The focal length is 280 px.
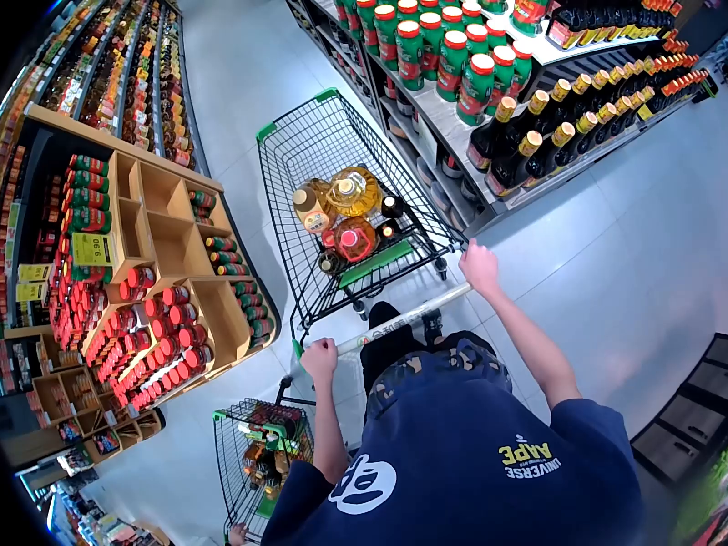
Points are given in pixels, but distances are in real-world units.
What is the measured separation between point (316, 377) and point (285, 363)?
121.8 cm

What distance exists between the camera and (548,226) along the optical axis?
1.371m

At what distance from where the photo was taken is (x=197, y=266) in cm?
128.5

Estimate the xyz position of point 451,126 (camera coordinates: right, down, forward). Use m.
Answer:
(0.237, -0.414, 0.685)

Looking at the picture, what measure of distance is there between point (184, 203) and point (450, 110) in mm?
1423

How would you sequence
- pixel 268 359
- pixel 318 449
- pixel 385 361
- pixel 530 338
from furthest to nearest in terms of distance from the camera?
pixel 268 359 → pixel 385 361 → pixel 318 449 → pixel 530 338

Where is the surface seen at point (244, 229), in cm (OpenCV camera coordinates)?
(-81.7, -28.9, 177.4)

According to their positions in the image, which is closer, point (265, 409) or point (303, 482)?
point (303, 482)

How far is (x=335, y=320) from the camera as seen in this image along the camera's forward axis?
183.0 cm

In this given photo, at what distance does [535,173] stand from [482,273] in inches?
11.17

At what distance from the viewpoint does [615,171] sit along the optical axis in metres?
1.294

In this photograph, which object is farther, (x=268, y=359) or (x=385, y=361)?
(x=268, y=359)

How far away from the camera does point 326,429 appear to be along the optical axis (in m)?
0.524

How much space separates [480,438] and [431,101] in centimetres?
82.2

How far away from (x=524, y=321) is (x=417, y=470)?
32.8 cm

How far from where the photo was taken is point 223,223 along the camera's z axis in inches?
69.41

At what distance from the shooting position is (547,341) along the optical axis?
383 mm

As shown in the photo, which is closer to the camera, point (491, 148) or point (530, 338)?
point (530, 338)

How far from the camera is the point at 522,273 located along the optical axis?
1.416 meters

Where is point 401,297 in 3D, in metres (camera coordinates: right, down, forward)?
(0.216, 0.139, 1.591)

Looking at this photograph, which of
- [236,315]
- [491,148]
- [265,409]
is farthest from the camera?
[236,315]

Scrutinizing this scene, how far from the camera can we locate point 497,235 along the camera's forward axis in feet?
4.548

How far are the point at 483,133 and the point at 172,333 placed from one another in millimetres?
1329
